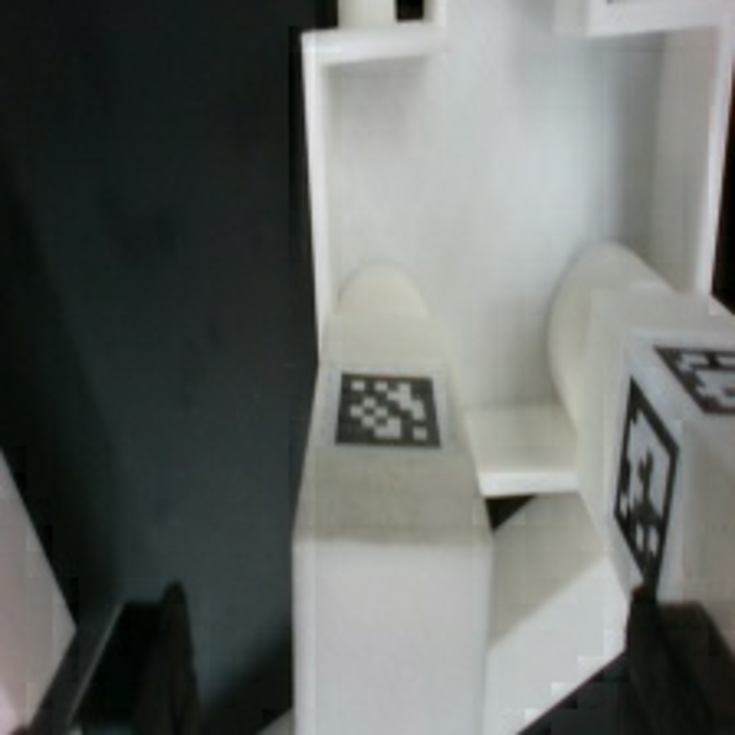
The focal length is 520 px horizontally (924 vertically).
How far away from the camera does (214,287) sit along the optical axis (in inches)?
6.43

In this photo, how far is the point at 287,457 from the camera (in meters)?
0.175

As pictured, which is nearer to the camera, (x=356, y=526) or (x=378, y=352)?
(x=356, y=526)

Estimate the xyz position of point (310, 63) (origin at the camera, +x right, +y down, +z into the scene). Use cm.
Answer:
(-1.5, -3.9, 12.2)

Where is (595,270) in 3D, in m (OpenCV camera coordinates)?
(0.065, -0.015, 0.151)

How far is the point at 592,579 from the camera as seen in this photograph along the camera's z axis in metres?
0.151

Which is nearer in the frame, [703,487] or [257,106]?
[703,487]

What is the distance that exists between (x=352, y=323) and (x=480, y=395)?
5.5 cm

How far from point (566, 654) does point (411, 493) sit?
9.1 centimetres

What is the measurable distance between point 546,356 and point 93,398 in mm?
147

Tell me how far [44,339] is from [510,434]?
148 mm

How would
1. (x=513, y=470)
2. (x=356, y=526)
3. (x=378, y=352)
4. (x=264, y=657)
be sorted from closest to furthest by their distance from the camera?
(x=356, y=526) → (x=378, y=352) → (x=513, y=470) → (x=264, y=657)

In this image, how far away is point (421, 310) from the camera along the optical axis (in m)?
0.151

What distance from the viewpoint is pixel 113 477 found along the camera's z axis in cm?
17.6

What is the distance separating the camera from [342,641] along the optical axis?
0.269 feet

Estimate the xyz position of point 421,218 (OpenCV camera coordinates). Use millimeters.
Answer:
(15, -25, 158)

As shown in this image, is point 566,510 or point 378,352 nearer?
point 378,352

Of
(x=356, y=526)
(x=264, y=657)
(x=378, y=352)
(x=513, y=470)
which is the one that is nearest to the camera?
(x=356, y=526)

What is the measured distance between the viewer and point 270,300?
164 millimetres

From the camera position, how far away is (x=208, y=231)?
160 mm

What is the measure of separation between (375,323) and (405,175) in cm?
3.4

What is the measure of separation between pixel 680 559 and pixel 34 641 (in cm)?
18.9

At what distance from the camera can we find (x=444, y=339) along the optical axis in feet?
0.541
